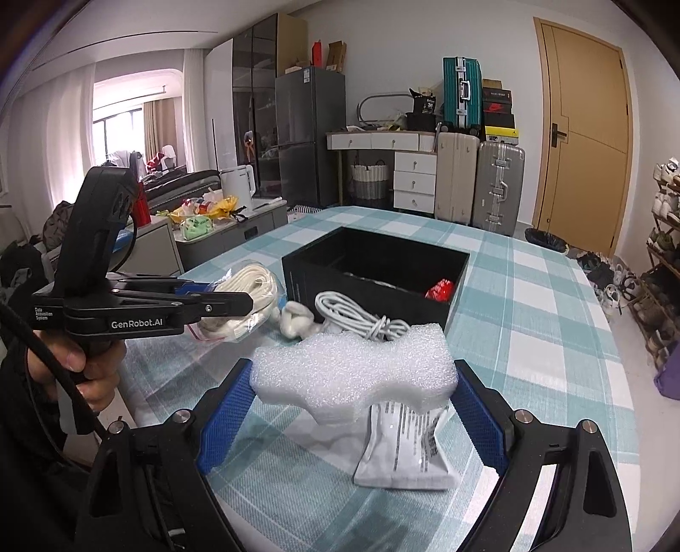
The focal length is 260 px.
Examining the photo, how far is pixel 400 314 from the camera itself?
224 mm

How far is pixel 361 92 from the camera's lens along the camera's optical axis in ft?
6.572

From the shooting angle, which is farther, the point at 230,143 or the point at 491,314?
the point at 230,143

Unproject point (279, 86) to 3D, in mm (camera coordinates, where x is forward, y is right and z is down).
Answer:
(1890, -723, -2044)

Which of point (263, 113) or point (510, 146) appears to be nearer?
point (510, 146)

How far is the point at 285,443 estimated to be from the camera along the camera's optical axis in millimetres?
170

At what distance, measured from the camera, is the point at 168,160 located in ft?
9.792

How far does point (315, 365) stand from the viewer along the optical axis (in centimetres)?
10.8

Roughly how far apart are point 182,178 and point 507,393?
219.9cm

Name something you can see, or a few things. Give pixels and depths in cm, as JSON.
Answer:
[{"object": "white foam block", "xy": [357, 370], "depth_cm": 10.6}]

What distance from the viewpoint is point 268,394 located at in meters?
0.102

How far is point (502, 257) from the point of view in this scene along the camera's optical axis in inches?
17.87

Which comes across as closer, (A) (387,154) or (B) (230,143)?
(A) (387,154)

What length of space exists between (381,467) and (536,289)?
0.369 meters

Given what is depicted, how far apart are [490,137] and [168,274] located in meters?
2.075

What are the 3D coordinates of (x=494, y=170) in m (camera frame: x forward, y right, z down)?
(1.483, 0.987, -0.870)

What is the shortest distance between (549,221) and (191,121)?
14.227 ft

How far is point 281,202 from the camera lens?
122.1 centimetres
